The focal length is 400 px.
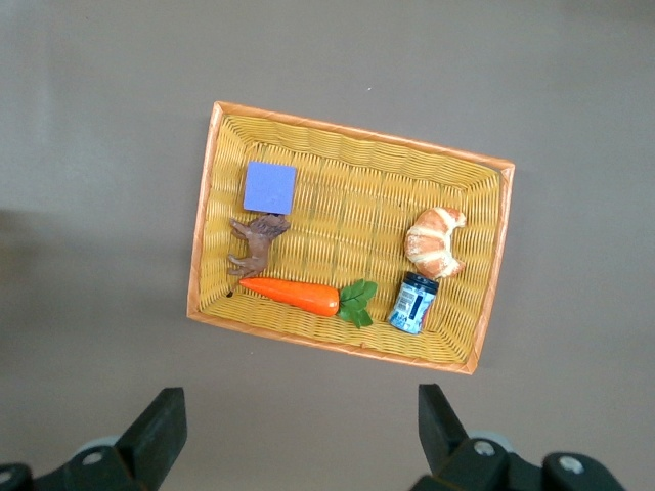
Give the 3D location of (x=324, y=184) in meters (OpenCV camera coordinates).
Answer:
(-0.007, -0.089, 0.563)

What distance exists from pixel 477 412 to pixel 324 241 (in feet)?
1.132

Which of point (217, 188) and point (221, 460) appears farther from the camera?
point (221, 460)

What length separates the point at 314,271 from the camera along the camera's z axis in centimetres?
57.2

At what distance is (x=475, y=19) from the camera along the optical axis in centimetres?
55.0

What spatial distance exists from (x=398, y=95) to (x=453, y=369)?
1.267 feet

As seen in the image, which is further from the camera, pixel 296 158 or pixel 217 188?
pixel 296 158

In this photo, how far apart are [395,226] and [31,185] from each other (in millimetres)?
526

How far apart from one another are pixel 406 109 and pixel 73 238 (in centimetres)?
51.4

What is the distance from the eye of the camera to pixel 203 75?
554mm

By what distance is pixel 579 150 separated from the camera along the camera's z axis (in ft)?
1.852

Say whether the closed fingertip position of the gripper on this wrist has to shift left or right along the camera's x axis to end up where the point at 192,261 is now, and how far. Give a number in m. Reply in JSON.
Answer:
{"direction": "left", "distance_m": 0.164}

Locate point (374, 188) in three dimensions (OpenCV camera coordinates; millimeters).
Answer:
(63, -83, 564)

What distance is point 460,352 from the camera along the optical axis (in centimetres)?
54.4

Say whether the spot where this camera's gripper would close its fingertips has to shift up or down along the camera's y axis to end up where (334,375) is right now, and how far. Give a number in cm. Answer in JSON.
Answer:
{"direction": "down", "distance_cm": 13.1}

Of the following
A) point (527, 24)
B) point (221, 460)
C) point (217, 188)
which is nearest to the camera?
point (217, 188)

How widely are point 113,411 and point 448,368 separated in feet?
1.619

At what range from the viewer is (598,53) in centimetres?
55.4

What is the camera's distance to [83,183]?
1.848ft

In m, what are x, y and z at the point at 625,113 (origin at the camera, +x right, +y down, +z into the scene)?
(0.423, -0.192, 0.560)

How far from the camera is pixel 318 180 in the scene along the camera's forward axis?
0.563m

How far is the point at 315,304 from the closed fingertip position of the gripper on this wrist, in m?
0.382

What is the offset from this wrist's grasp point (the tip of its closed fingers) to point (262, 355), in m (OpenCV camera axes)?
(-0.088, 0.100, 0.419)

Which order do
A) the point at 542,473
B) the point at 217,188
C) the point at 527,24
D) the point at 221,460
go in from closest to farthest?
1. the point at 542,473
2. the point at 217,188
3. the point at 527,24
4. the point at 221,460

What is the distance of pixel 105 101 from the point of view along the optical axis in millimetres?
555

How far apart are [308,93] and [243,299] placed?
0.999 ft

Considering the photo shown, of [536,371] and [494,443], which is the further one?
[536,371]
